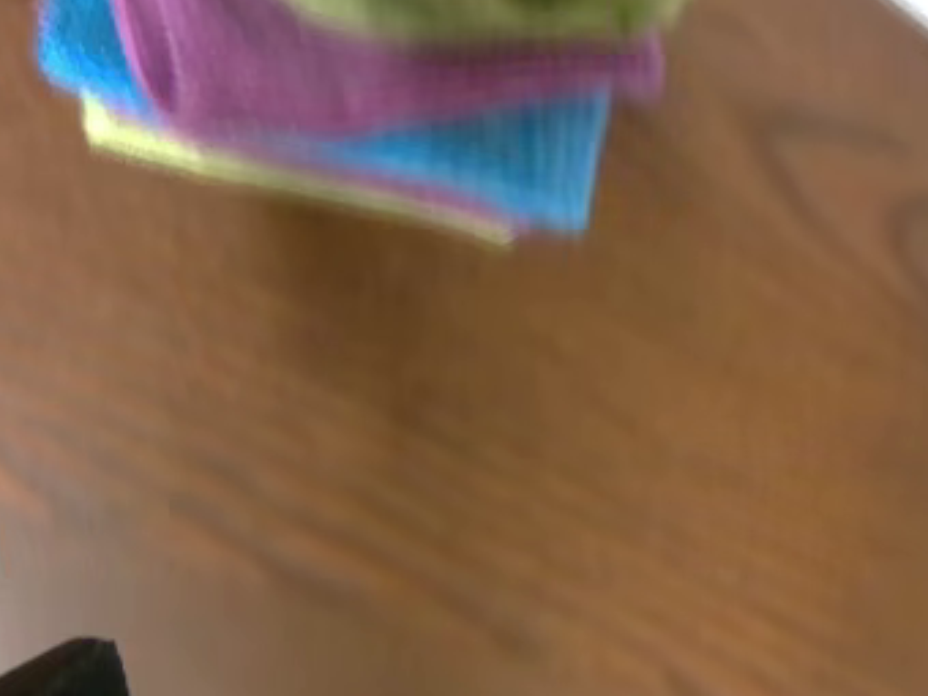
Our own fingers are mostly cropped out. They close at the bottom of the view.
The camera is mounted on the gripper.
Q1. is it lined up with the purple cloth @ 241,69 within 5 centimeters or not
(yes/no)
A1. no

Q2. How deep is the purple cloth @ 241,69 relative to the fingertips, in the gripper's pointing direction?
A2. roughly 14.2 centimeters

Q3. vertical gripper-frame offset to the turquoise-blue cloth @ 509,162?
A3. up by 1.2 centimeters

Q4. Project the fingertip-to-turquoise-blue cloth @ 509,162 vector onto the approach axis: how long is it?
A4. roughly 19.4 centimeters

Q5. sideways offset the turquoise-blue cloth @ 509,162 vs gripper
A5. left by 0.5 centimeters

